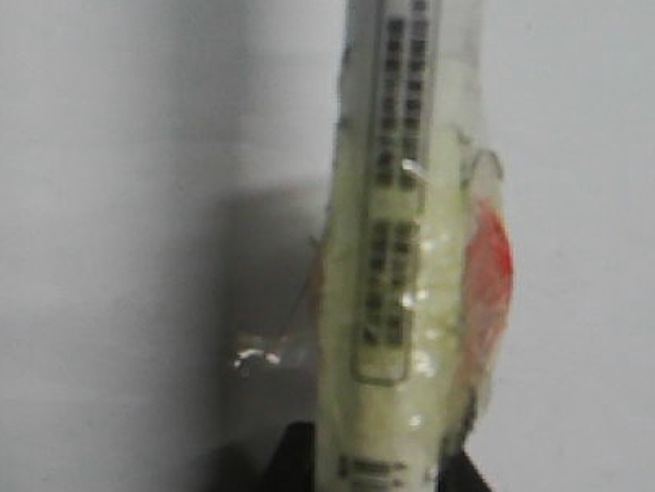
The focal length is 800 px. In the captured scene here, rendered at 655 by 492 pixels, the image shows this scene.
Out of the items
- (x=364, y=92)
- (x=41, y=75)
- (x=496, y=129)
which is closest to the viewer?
(x=364, y=92)

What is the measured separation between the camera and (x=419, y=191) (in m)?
0.08

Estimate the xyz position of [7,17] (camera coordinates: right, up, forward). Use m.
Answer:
(-0.040, 0.029, 0.105)

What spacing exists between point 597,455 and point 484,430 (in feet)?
0.09

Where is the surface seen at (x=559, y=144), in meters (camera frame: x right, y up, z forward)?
(0.040, 0.018, 0.137)

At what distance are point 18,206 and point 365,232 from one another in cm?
5.3

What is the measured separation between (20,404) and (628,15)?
0.382 ft

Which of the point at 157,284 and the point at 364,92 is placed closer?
the point at 364,92

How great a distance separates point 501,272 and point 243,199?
40 millimetres

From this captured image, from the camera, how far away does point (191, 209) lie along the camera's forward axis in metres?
0.12

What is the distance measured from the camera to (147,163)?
0.373 ft

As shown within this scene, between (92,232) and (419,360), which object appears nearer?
(419,360)

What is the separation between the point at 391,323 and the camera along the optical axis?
0.258ft

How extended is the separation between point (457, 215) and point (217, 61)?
52 millimetres

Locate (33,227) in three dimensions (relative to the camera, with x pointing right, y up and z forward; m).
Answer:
(-0.039, 0.002, 0.108)

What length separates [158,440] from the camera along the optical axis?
0.12 metres

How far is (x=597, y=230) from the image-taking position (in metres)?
0.14

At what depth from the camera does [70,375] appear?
112 millimetres

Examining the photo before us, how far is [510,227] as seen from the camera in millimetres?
134

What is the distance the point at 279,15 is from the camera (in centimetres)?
11.9

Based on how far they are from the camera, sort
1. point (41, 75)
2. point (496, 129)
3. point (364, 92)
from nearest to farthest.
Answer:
point (364, 92), point (41, 75), point (496, 129)

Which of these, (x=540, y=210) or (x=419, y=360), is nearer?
(x=419, y=360)

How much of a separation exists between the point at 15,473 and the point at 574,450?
3.65 inches
